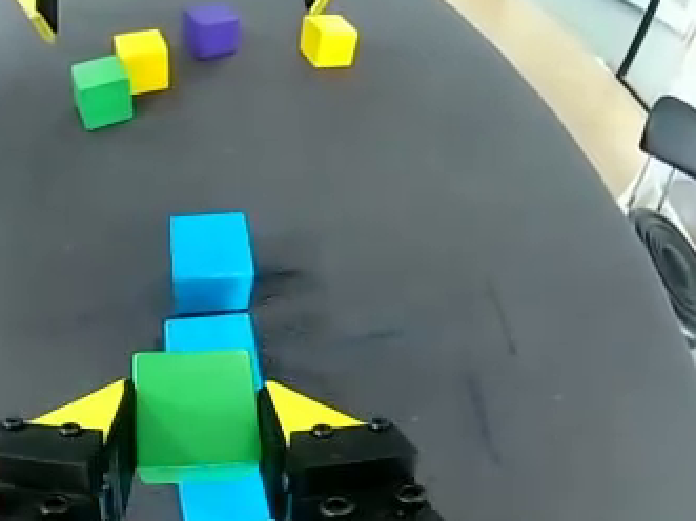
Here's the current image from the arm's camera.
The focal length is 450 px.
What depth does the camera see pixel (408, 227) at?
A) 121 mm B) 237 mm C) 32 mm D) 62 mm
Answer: B
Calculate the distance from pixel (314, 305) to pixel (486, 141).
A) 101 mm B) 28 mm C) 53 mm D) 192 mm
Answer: D
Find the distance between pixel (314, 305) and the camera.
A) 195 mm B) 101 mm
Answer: A
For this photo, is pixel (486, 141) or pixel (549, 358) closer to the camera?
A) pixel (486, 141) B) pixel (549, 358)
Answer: B
